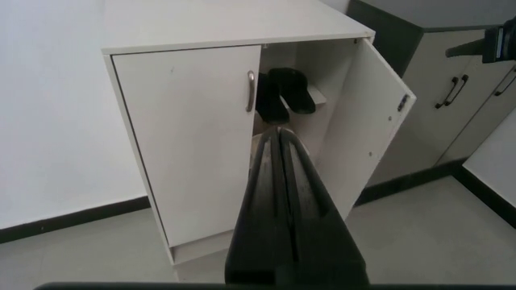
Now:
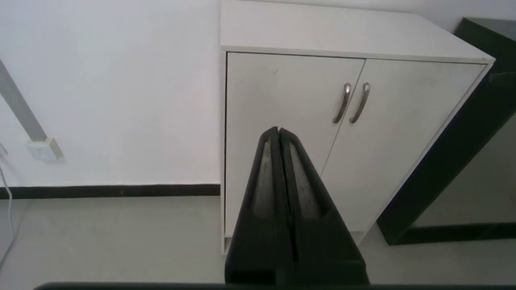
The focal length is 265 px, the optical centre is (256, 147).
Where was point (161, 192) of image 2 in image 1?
[93, 217]
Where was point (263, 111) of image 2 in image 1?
[171, 112]
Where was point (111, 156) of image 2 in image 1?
[19, 191]
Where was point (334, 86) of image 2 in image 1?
[239, 76]
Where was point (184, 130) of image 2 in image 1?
[102, 145]
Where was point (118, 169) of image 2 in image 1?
[33, 203]
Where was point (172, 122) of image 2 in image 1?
[86, 140]
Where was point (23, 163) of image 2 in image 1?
out of view
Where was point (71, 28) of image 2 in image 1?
out of view
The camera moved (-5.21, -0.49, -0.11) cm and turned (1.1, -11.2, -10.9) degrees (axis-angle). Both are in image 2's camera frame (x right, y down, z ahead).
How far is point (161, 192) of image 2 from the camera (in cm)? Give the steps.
Match in image 1: (93, 217)
Lens distortion: small
Corrected for the turn = (93, 217) rotated by (-1.1, 11.2, 10.9) degrees = (147, 191)
Shift in x = 147 - 161 = -14 px
Pixels from centre = 147 - 256 = -109 px
Depth = (focal length · move right - pixels from centre · move ahead) / shift = (265 · (-5.21) - (-109) · (-0.11)) / (-14) = (-1380.65 - 11.99) / (-14) = -1392.64 / (-14) = 99.5 cm
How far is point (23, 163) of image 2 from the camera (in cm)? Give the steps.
Match in image 1: out of view, so can't triangulate
Depth by eye ≈ 83.2 cm
